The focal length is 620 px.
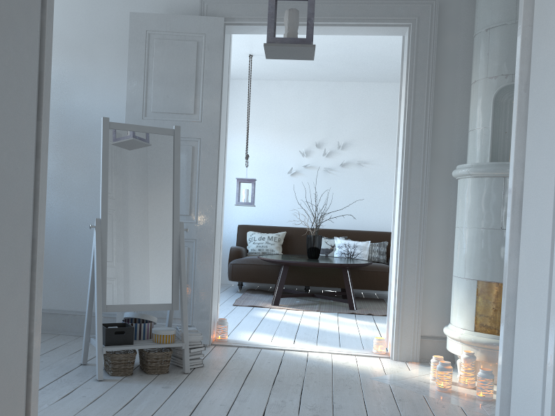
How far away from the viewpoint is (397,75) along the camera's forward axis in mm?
7923

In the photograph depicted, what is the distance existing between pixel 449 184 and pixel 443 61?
2.80ft

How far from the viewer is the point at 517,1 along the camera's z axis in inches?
150

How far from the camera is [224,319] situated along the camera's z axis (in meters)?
4.61

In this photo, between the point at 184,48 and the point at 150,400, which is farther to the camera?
the point at 184,48

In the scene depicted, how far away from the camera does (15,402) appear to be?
161cm

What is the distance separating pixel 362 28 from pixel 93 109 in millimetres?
2037

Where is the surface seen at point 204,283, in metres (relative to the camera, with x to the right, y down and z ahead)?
(-0.52, 0.54, 4.38)

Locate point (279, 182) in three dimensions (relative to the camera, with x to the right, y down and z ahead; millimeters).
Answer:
(21, -345, 8446)

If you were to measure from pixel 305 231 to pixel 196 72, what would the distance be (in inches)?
161

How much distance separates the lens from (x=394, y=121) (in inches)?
328

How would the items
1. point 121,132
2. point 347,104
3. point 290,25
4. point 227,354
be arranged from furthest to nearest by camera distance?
point 347,104 → point 227,354 → point 121,132 → point 290,25

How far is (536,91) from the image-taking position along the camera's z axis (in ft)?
4.97

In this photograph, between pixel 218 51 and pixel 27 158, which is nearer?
pixel 27 158

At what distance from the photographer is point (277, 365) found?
156 inches

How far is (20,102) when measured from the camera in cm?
159

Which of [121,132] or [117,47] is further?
[117,47]

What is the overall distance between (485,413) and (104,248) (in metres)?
2.25

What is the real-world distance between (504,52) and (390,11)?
2.91 feet

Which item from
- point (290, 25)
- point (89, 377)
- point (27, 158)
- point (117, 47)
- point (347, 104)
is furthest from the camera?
point (347, 104)

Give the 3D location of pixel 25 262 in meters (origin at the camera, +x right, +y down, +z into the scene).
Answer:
(-0.68, 0.15, 1.65)

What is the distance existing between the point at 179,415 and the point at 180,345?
2.57 ft

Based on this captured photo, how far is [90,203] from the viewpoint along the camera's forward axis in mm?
4562
